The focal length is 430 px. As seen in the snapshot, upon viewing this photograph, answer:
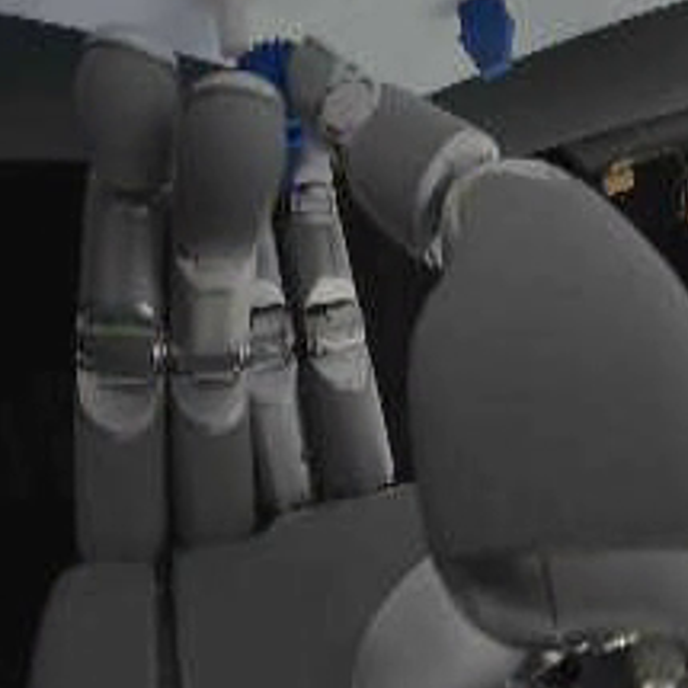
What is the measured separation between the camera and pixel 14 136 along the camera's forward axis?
170 millimetres

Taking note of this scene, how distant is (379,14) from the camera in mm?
138

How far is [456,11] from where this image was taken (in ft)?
0.47

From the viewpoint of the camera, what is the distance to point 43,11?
9.1 centimetres

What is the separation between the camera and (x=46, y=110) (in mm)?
158
